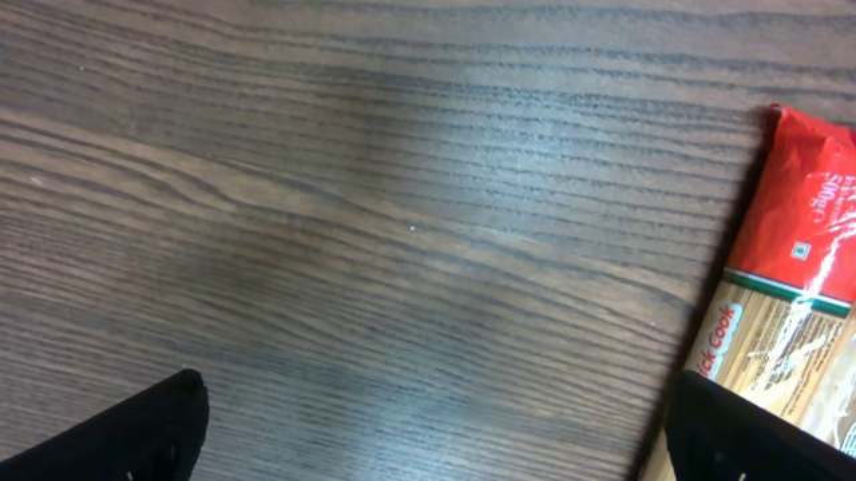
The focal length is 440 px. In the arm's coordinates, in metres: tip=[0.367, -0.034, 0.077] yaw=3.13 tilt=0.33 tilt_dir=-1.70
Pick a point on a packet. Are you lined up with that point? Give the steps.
Packet: pixel (773, 348)
Where the gripper would land: (419, 296)
Offset right in the picture ≈ 0.136 m
Offset up in the picture ≈ -0.014 m
Picture right, in the arm's axes = (cos(yaw), sin(yaw)) = (cos(3.13), sin(3.13)) = (-1.000, 0.012)
Picture up, in the arm's axes = (-sin(yaw), cos(yaw)) = (-0.012, -1.000)
Move = offset right × picture right + offset up × picture up = 0.136 × (-1.000, 0.012) + (-0.014) × (-0.012, -1.000) = (-0.136, 0.016) m
Target = tip + move = (0.367, -0.034) + (-0.136, 0.016) = (0.231, -0.018) m
Distance to move = √((-0.136)² + 0.016²) = 0.137 m
Lined up (within 0.02 m)? 0.137 ≥ 0.02, so no
